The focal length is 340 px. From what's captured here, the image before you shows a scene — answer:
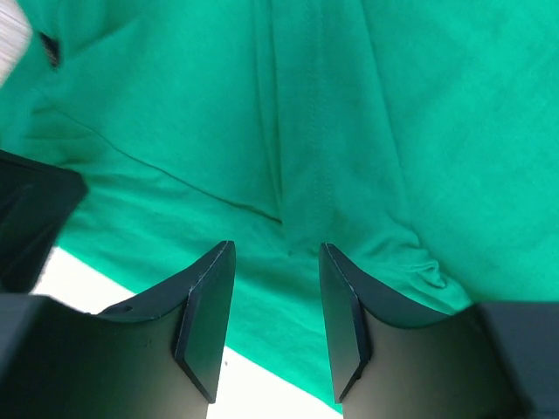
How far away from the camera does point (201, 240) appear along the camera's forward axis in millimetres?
179

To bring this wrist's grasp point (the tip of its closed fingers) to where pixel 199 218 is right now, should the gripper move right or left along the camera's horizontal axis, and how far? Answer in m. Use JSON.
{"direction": "left", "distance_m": 0.039}

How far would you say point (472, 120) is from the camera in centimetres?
14.7

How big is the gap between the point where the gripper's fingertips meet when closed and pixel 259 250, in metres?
0.028

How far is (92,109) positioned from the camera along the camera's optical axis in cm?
16.3

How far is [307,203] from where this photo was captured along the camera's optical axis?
0.530 feet

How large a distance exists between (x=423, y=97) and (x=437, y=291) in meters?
0.094

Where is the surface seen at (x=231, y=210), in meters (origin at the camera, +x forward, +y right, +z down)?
(0.172, -0.024, 0.001)

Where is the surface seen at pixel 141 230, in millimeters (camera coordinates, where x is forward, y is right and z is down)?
(180, -73, 11)

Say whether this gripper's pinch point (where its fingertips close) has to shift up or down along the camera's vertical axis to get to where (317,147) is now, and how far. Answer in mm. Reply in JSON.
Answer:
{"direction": "up", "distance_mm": 46}

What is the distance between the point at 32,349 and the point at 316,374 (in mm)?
186

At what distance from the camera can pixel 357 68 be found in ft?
0.478

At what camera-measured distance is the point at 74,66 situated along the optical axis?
0.517 feet

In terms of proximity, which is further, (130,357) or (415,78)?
(415,78)

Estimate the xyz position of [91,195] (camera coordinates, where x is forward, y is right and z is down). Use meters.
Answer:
(0.175, -0.097, -0.007)

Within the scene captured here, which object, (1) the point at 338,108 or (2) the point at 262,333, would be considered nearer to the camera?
(1) the point at 338,108

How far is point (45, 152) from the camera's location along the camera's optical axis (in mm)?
167

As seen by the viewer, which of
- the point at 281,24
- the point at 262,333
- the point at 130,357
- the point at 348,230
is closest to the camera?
the point at 130,357

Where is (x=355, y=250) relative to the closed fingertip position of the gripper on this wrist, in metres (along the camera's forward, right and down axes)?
(0.015, 0.039, 0.002)

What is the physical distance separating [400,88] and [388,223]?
0.061m

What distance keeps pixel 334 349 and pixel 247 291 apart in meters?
0.082

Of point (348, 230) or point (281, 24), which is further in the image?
point (348, 230)

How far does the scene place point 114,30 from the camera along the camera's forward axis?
151 millimetres

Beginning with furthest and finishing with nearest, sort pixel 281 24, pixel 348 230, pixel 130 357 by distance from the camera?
pixel 348 230 > pixel 281 24 > pixel 130 357

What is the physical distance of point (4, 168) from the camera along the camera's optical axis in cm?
12.7

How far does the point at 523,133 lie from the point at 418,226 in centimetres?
5.9

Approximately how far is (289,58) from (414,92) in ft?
0.183
